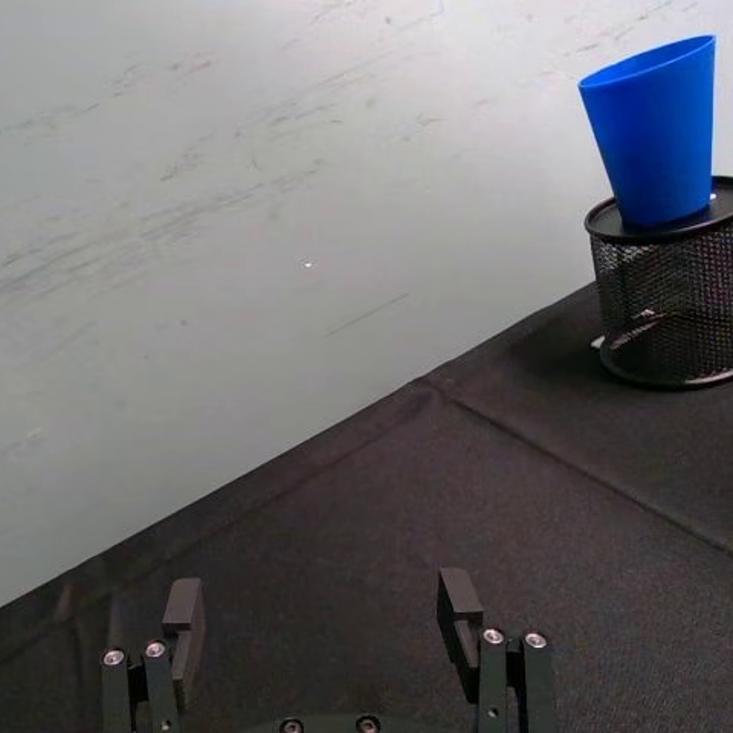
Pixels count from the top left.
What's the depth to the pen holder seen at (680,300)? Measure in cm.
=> It's about 32.8 cm away.
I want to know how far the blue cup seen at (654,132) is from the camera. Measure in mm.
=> Around 302 mm.
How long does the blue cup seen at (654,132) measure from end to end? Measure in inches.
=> About 3.8 in.
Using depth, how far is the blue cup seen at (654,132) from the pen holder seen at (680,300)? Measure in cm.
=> About 9.1 cm.
